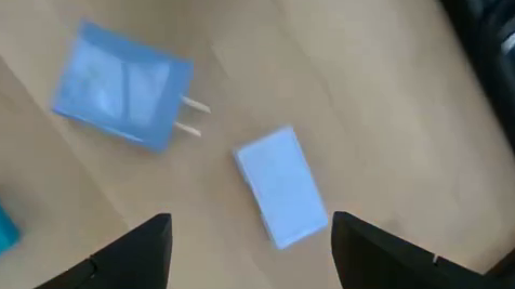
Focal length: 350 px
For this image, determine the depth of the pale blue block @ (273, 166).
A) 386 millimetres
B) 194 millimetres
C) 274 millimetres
B
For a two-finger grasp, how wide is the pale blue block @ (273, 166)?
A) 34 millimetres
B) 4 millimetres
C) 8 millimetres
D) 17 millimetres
A
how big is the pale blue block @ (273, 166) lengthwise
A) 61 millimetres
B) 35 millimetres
A
